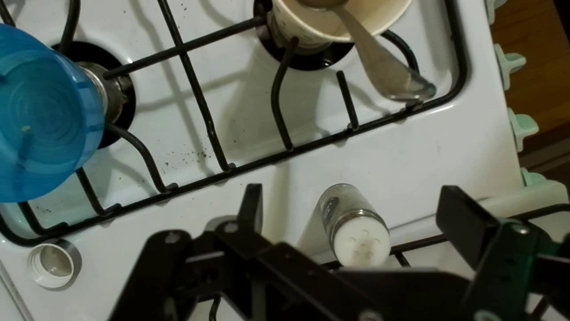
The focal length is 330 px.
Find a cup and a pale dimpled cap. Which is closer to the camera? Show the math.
Cup: pixel (307, 29), depth ≈ 17.8 cm
Pale dimpled cap: pixel (363, 235), depth ≈ 22.0 cm
Comparison: 17.8 < 22.0
Answer: cup
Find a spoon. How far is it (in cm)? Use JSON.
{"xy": [398, 83], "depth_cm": 13.7}
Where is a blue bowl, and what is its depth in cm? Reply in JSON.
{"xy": [52, 117], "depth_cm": 26.3}
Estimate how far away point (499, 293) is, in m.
0.077
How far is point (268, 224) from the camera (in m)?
0.310
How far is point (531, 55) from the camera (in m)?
1.186
